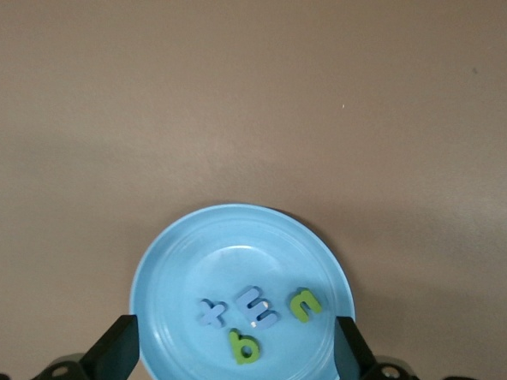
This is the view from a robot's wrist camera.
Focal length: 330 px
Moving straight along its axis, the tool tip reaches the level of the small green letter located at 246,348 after 0.138 m.
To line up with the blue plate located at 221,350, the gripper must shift left.
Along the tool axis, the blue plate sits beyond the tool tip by 0.143 m.
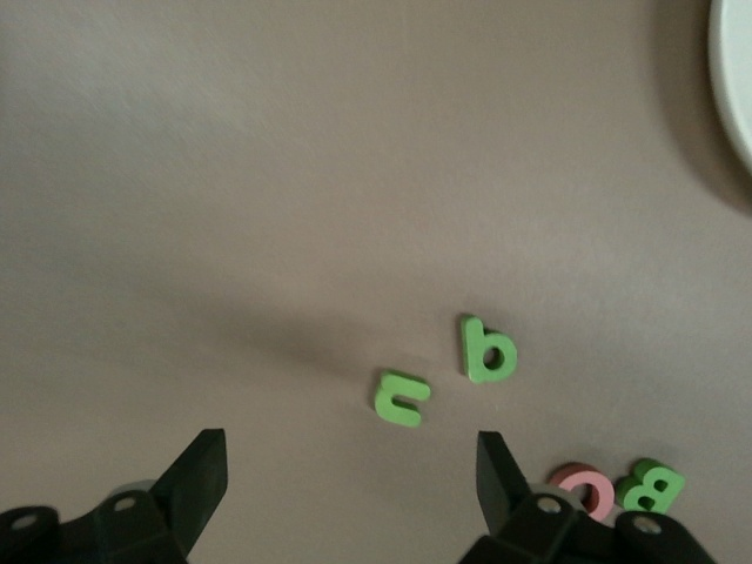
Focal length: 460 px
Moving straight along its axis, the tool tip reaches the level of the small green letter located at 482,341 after 0.053 m.
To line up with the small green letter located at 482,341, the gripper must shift right.
